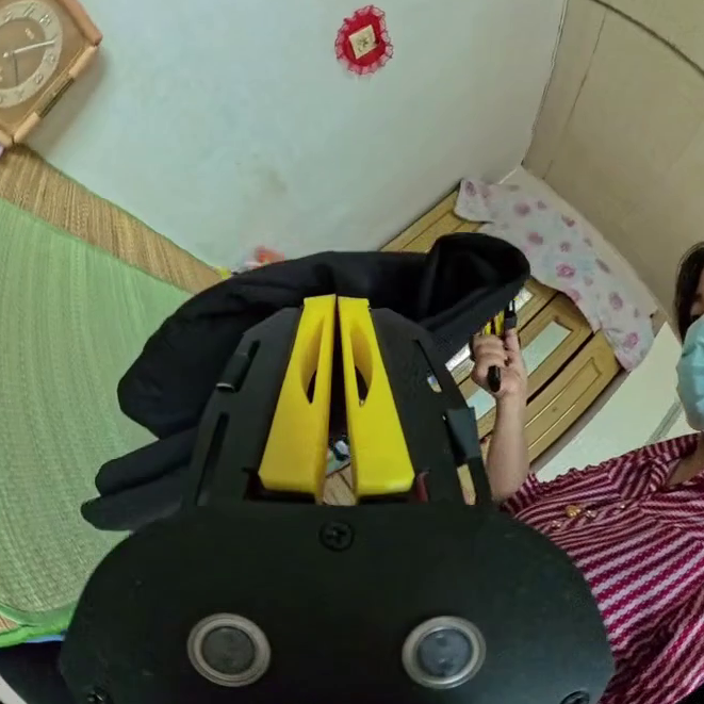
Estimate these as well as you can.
Q1. The surface at <565, 164> — depth?
a) 123.1 centimeters
b) 195.7 centimeters
c) 310.8 centimeters
d) 493.9 centimeters
A1. b)

Q2. I need the actual distance from the surface at <565, 164> to the surface at <225, 197>, not the on-screen one.
a) 284.8 centimeters
b) 135.8 centimeters
A2. a)

Q3. What distance separates the surface at <493, 93> from the camera?
a) 36.1 centimeters
b) 65.1 centimeters
c) 211.6 centimeters
d) 117.3 centimeters
A3. d)

Q4. Is the surface at <255, 255> farther from the camera than the surface at <225, 197>, or is it the other way around?
a) the surface at <225, 197>
b) the surface at <255, 255>
A4. b)

Q5. Say which is nearer to the lens: the surface at <455, 116> or the surface at <347, 127>.
a) the surface at <455, 116>
b) the surface at <347, 127>
A5. b)

Q6. Find out if the surface at <464, 128> is farther than 300 centimeters from the camera
a) No
b) Yes
A6. a)

